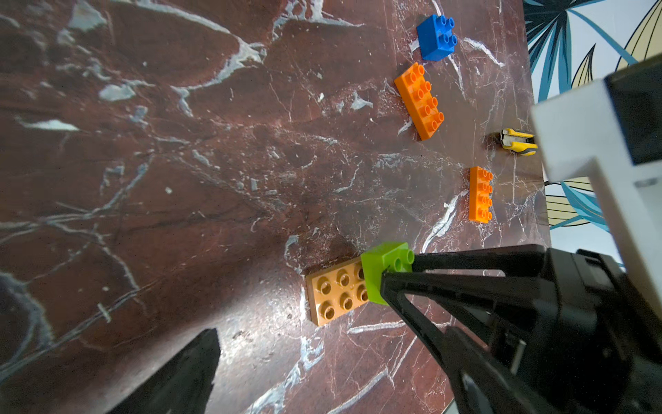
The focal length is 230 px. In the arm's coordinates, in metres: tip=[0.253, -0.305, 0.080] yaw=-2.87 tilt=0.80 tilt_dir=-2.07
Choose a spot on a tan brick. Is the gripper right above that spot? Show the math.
Tan brick: at (333, 291)
Going straight down, the gripper lands at: (270, 297)
Error right in the picture: about 0.041 m
Error up in the picture: about 0.000 m
Picture right, in the arm's axes = (cos(yaw), sin(yaw)) = (cos(-2.87), sin(-2.87)) = (-0.963, -0.268)
Picture up, in the arm's axes = (-sin(yaw), cos(yaw)) = (0.268, -0.963)
Move = error right * picture right + error up * picture up = 0.041 * (-0.963, -0.268) + 0.000 * (0.268, -0.963) = (-0.039, -0.011) m
Target = tip + move = (0.253, -0.305) + (-0.039, -0.011) = (0.214, -0.316) m
Length of the move = sqrt((-0.039)^2 + (-0.011)^2) = 0.041 m
Lined up (within 0.02 m)? 0.041 >= 0.02, so no
